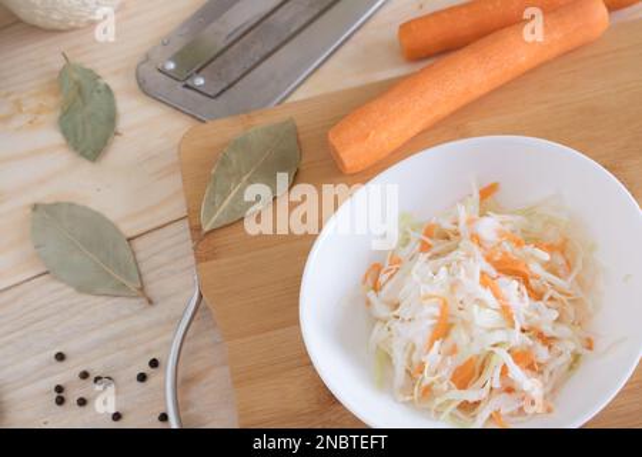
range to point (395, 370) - 64.5 centimetres
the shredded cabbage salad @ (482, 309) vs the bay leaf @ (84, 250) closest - The shredded cabbage salad
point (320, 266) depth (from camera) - 65.6 centimetres
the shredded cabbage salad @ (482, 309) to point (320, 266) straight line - 8.5 centimetres
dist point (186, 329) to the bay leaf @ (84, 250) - 8.8 centimetres
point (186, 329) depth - 69.9 centimetres
